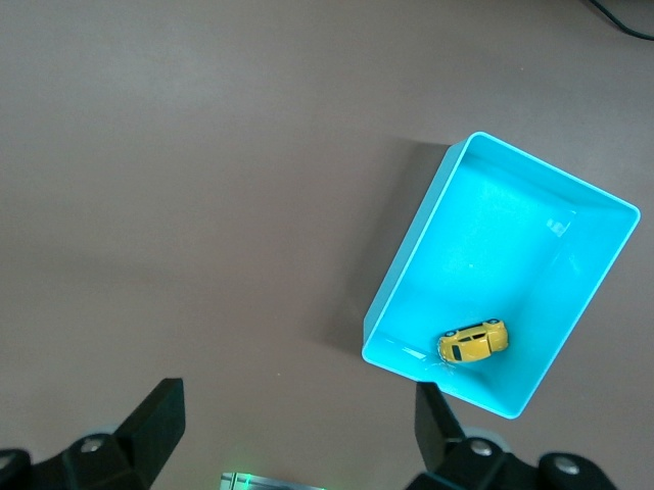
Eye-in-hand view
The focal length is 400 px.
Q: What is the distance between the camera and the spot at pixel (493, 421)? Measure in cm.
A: 65.3 centimeters.
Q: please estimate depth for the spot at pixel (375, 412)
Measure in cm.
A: 64.6 centimeters.
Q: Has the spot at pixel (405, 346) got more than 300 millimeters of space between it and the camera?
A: Yes.
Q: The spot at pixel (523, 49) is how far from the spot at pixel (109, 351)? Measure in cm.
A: 75.8 centimeters.
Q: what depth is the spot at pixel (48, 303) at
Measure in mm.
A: 601 millimeters.
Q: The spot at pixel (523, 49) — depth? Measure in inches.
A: 21.3 inches.
